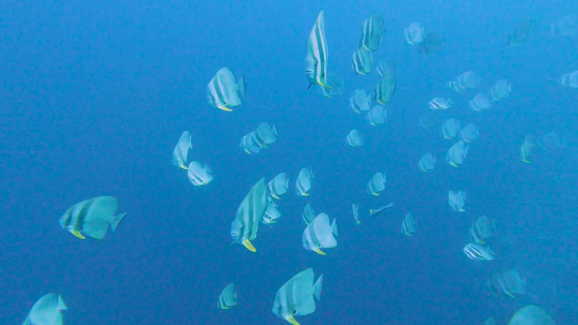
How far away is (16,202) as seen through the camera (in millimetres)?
9328

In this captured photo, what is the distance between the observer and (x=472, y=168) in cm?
1354

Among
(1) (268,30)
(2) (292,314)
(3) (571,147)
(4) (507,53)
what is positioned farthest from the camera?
(4) (507,53)

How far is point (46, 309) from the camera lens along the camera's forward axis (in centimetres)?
285

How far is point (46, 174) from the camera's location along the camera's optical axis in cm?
992

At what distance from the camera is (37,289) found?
855 centimetres

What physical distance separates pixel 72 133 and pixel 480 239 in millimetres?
11903

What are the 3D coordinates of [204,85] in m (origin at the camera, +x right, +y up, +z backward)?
(-3.80, 3.49, -14.60)

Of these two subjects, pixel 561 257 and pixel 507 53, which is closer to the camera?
pixel 561 257

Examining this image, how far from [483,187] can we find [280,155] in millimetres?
7913

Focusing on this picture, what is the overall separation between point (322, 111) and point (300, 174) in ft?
35.6

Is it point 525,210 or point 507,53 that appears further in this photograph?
point 507,53

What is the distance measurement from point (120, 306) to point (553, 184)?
602 inches

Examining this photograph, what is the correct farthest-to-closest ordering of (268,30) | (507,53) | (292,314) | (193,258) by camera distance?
(507,53)
(268,30)
(193,258)
(292,314)

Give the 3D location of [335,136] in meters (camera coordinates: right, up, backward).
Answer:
(2.00, 1.11, -13.88)

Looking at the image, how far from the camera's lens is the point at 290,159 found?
502 inches

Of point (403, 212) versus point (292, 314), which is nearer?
point (292, 314)

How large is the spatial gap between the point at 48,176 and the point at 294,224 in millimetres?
7663

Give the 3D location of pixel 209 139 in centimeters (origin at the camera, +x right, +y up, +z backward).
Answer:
(-310, 89, -1260)

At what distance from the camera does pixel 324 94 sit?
4.07 meters

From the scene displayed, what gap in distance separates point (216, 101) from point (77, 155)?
960 centimetres

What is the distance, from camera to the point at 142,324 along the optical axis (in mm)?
8125

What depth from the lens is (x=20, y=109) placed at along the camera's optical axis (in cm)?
1056
